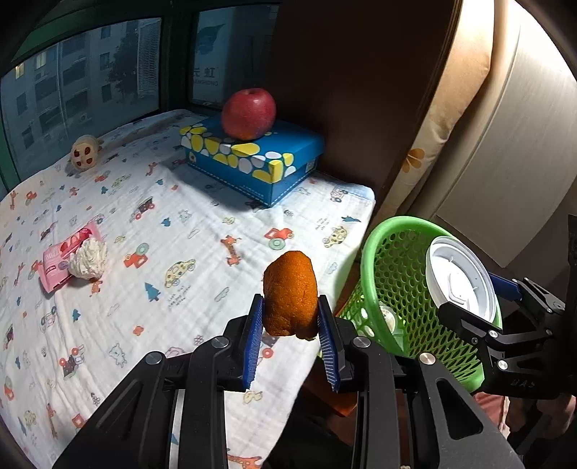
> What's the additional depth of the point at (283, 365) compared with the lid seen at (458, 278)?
It's 3.9cm deeper.
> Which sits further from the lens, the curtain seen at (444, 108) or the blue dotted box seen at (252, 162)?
The curtain sits farther back.
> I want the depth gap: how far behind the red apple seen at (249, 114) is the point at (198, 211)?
The point at (198, 211) sits 4.9cm further back.
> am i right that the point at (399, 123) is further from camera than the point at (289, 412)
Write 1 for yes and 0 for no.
1
